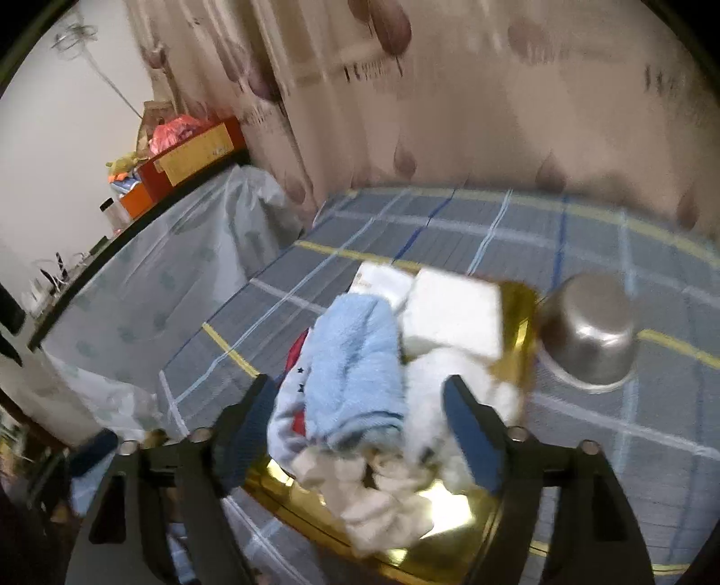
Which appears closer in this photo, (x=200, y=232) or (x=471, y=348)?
(x=471, y=348)

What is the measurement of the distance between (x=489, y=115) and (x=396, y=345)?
390 mm

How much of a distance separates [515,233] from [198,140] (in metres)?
0.84

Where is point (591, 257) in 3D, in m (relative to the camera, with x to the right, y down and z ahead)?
(0.298, -0.062, 0.258)

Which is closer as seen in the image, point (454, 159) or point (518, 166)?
point (518, 166)

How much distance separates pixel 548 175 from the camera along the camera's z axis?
1.089 ft

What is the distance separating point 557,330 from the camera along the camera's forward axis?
19.1 centimetres

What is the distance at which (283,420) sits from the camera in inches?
7.23

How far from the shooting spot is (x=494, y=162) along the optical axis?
38.2cm

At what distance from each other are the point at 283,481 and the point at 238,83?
0.69 m

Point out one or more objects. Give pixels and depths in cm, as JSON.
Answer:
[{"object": "bowl", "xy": [590, 333], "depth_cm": 16.3}]

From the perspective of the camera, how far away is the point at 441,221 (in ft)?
1.32

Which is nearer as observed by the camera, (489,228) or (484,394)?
(484,394)

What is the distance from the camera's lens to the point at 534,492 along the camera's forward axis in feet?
0.15

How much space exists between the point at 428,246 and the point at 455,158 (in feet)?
0.69

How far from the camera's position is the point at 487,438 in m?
0.07

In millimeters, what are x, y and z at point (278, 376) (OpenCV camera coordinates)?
(-84, 75, 276)

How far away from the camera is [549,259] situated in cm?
28.0
